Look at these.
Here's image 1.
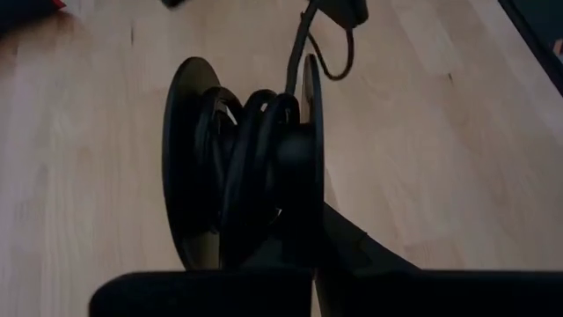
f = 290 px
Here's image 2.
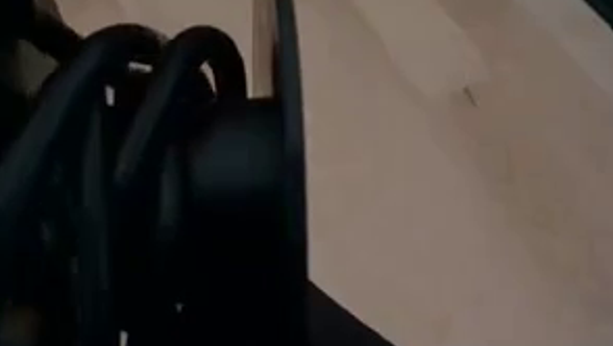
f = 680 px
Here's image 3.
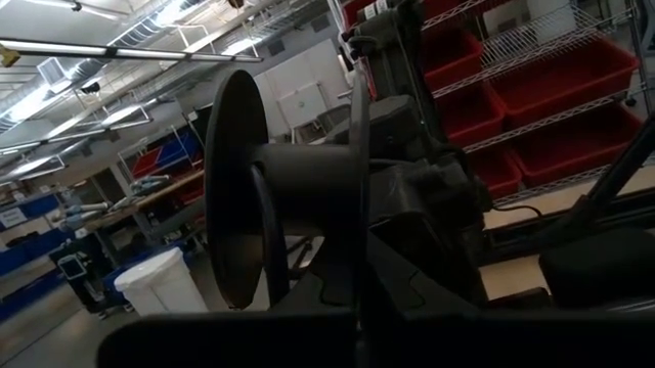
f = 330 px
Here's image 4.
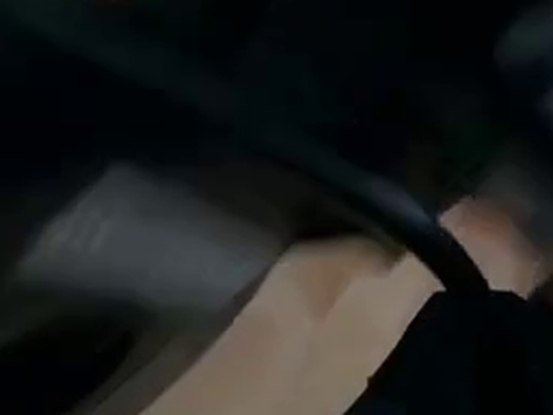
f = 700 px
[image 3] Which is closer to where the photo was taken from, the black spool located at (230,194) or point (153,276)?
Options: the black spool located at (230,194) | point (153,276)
the black spool located at (230,194)
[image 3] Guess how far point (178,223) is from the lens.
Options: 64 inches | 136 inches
136 inches
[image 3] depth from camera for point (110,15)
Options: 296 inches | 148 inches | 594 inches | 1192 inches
148 inches
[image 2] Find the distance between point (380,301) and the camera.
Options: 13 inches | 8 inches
13 inches
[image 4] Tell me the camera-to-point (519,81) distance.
4 inches
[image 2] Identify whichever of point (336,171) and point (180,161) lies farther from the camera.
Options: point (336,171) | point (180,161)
point (336,171)
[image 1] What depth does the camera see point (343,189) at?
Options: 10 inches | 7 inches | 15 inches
10 inches
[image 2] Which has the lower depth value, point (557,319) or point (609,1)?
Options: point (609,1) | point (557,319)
point (557,319)
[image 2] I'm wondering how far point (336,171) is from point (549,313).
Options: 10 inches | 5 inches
5 inches
